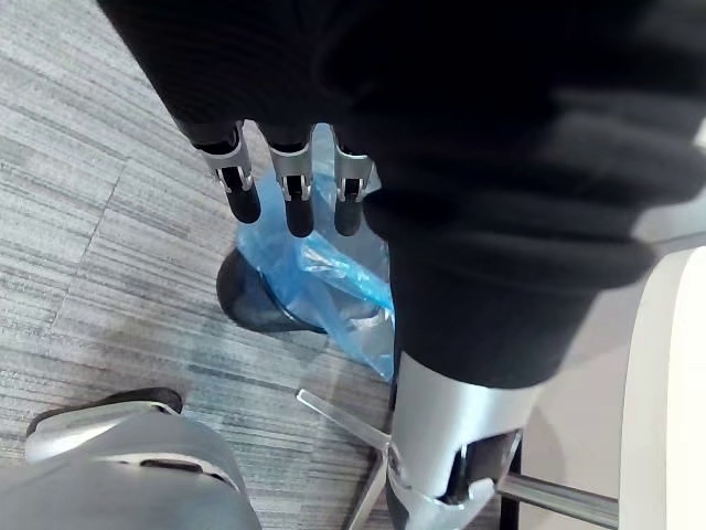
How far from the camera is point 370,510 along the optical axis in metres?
0.658

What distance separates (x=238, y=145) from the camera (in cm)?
12.6

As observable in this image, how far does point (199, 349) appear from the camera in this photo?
56.5 cm

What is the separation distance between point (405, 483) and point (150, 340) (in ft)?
1.814

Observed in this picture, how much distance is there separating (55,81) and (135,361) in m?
0.445

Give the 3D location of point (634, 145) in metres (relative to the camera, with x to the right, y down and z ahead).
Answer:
(0.037, -0.018, 0.046)

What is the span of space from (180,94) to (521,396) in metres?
0.103

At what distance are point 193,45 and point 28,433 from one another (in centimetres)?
61.2

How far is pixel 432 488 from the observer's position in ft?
0.307

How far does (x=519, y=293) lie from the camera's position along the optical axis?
2.42 inches

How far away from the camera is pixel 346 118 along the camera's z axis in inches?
2.44

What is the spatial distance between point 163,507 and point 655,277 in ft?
1.229

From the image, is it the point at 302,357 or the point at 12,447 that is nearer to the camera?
the point at 12,447

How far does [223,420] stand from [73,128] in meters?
0.516

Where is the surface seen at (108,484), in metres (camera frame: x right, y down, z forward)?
(-0.146, 0.121, 0.193)

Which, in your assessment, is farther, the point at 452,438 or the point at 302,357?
the point at 302,357

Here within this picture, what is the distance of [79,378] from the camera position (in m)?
0.477

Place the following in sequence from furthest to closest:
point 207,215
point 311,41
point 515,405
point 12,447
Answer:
point 207,215, point 12,447, point 515,405, point 311,41

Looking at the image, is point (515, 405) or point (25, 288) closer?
point (515, 405)

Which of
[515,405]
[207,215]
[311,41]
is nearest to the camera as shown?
[311,41]

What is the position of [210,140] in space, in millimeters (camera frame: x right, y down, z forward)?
(-49, -43, 109)

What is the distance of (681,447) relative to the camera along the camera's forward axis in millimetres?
189

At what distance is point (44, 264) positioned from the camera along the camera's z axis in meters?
0.474
